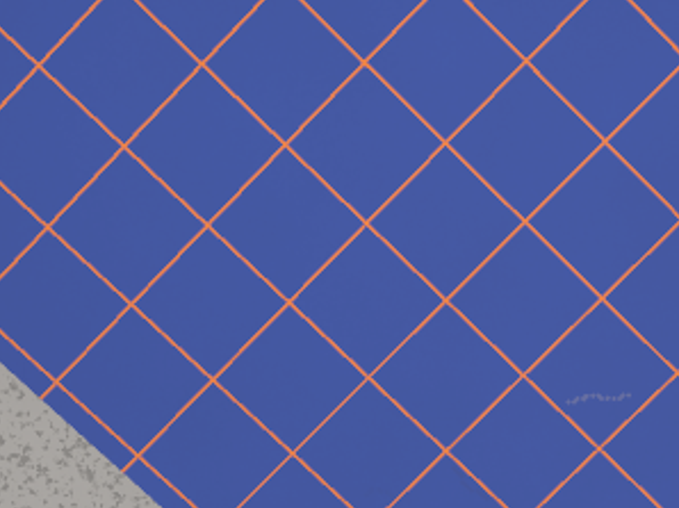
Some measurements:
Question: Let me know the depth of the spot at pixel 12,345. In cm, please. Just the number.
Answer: 18.7

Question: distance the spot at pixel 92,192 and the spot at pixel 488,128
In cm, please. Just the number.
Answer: 6.8

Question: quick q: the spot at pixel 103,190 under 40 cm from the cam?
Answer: yes

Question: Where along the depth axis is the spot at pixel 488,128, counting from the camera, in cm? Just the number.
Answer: 17.9

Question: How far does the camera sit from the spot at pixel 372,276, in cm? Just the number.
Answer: 18.4

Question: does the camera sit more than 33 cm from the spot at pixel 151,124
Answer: no

